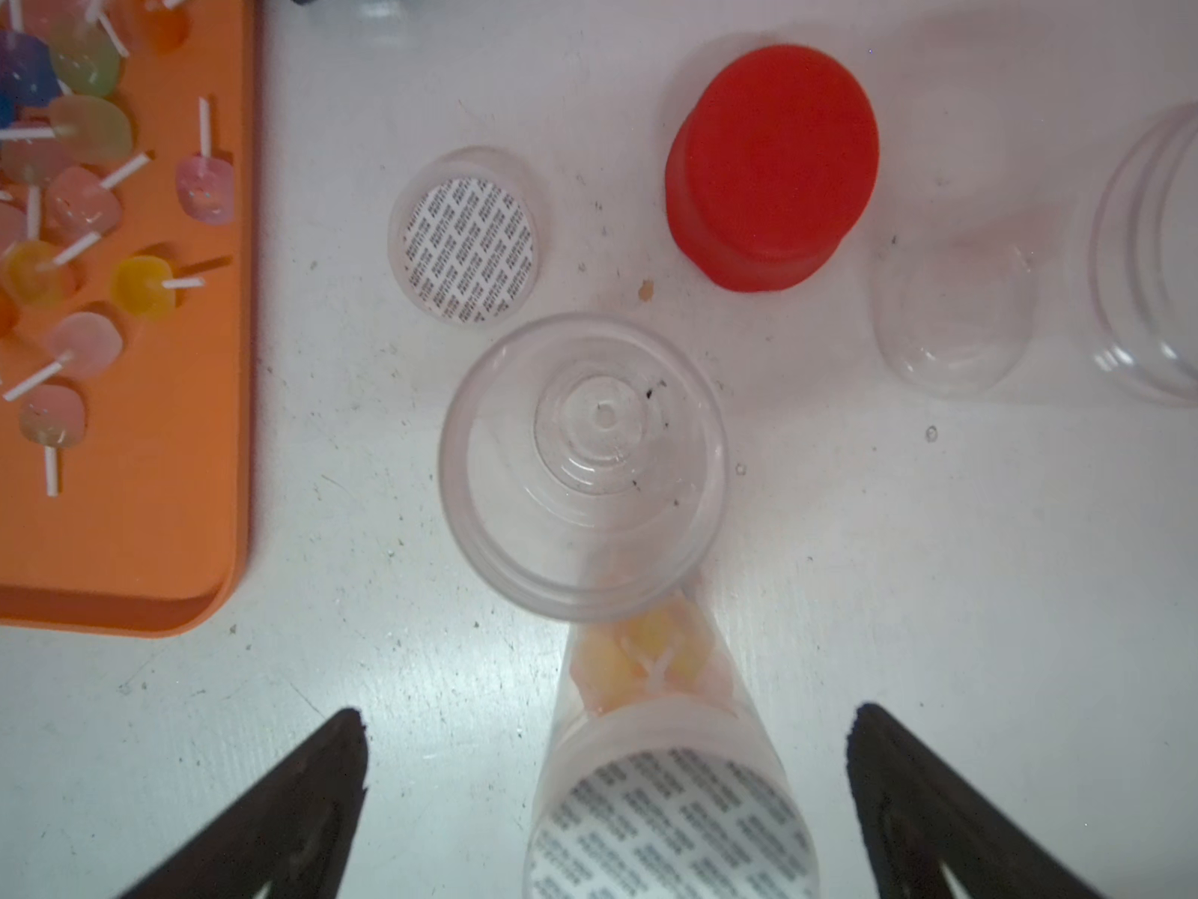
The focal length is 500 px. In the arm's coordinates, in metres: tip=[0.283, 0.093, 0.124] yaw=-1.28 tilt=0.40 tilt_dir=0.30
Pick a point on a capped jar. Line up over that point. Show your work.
Capped jar: at (669, 818)
Where the gripper would land: (616, 735)
Gap right in the image ≈ 0.009 m
Gap up in the image ≈ -0.011 m
Image right, in the arm's axes = (cos(yaw), sin(yaw)) = (cos(-1.28), sin(-1.28)) = (0.287, -0.958)
Image up, in the arm's axes = (-sin(yaw), cos(yaw)) = (0.958, 0.287)
Move = gap right × image right + gap up × image up = 0.009 × (0.287, -0.958) + (-0.011) × (0.958, 0.287) = (-0.008, -0.012) m
Target = tip + move = (0.283, 0.093) + (-0.008, -0.012) = (0.275, 0.081) m
Length of the move = √((-0.008)² + (-0.012)²) = 0.014 m
Already lined up (within 0.02 m)? 0.014 < 0.02, so yes
